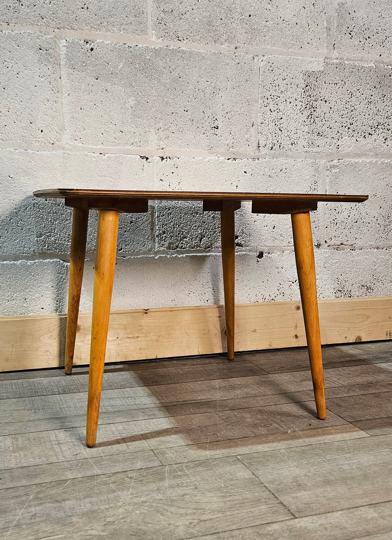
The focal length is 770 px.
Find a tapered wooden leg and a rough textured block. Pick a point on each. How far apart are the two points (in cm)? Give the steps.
Tapered wooden leg: pixel (100, 313), depth ≈ 128.2 cm
Rough textured block: pixel (156, 96), depth ≈ 173.9 cm
Difference across the image ≈ 47.2 cm
Depth difference = 173.9 - 128.2 = 45.7 cm
Straight-line distance = sqrt(difference across the image^2 + depth difference^2) = sqrt(47.2^2 + 45.7^2) = 65.7 cm
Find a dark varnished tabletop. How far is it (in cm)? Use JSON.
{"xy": [198, 196], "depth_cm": 128.4}
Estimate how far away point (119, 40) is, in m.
1.696
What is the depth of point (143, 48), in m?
1.716
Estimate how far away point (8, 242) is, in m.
1.679
